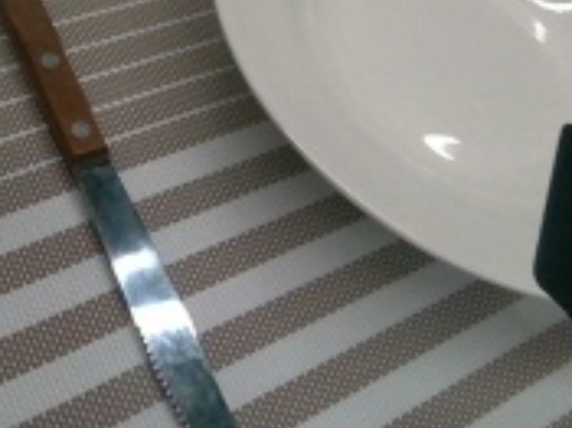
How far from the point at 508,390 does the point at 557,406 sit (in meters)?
0.02

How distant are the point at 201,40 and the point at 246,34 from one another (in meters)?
0.04

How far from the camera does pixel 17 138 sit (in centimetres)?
21.5

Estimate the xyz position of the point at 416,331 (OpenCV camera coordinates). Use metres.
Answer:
(0.039, 0.036, 0.234)

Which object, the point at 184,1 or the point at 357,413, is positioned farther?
the point at 184,1

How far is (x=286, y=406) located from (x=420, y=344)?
0.162 feet

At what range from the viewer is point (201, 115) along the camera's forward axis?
24.2 cm

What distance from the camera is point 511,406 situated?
0.23m

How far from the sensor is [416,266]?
0.24m

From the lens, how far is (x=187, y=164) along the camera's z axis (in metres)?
0.23

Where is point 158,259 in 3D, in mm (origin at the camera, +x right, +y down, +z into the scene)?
(-38, 14, 211)

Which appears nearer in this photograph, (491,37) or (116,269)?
(116,269)

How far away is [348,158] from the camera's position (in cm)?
21.4

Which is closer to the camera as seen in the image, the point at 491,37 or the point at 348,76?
the point at 348,76

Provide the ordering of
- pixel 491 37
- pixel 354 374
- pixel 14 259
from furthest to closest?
pixel 491 37, pixel 354 374, pixel 14 259

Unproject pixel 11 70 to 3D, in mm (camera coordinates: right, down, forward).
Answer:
(-92, -48, 225)

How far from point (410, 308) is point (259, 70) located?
0.09m

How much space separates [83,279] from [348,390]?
0.272 feet

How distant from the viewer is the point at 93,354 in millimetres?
195

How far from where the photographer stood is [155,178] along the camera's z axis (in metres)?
0.23

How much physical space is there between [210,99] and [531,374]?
134 millimetres

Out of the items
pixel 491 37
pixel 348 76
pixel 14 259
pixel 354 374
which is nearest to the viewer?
pixel 14 259

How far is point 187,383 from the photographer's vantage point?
0.20 metres
